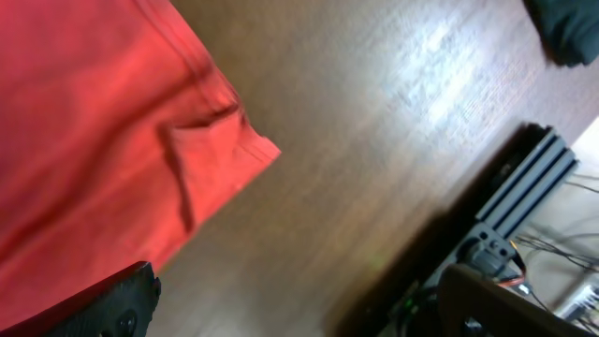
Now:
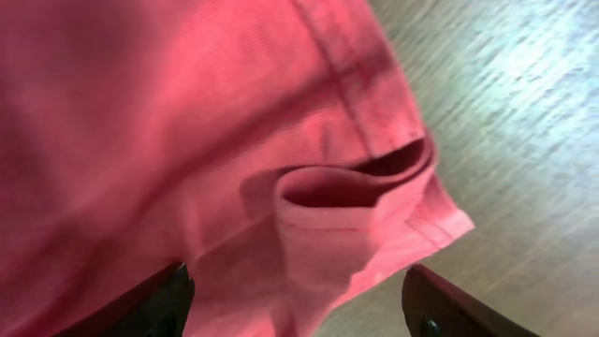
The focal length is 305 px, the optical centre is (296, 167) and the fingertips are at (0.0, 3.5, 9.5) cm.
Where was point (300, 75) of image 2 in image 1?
[177, 76]
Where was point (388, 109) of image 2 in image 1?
[216, 89]
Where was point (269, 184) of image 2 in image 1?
[168, 128]
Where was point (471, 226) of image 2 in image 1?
[279, 151]
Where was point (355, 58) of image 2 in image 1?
[200, 68]
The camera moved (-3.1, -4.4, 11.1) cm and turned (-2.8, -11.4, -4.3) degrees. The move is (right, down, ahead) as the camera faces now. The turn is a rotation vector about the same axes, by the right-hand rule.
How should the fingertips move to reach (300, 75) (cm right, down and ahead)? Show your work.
Match in image 1: (177, 76)
Lens distortion: too large to triangulate
Depth ≈ 8.1 cm
Right of the camera = (x − centre x) × depth / focal length = (300 − 296) × 8.1 / 305 = 0.1 cm
Down from the camera = (y − centre y) × depth / focal length = (75 − 167) × 8.1 / 305 = -2.4 cm
From the fingertips = (right, down, depth) − fingertips = (0.1, -2.4, 8.1) − (0.0, 3.5, 9.5) = (0.1, -5.9, -1.4) cm
Between the fingers? no
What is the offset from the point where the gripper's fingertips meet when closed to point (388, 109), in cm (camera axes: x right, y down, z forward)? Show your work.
Match in image 1: (216, 89)
Lens distortion: small
Corrected for the turn = (216, 89) rotated by (2.8, 11.4, 4.3) degrees = (284, 72)
Shift in x = 284 − 388 = -104 px
Pixels from centre = 284 − 296 = -12 px
Depth = (focal length × move right − pixels from centre × move ahead) / shift = (305 × (-3.1) − (-12) × 11.1) / (-104) = (-945.5 − (-133.2)) / (-104) = -812.3 / (-104) = 7.8 cm
Right of the camera = (x − centre x) × depth / focal length = (388 − 296) × 7.8 / 305 = 2.4 cm
Down from the camera = (y − centre y) × depth / focal length = (109 − 167) × 7.8 / 305 = -1.5 cm
From the fingertips = (right, down, depth) − fingertips = (2.4, -1.5, 7.8) − (0.0, 3.5, 9.5) = (2.4, -5.0, -1.7) cm
Between the fingers? no
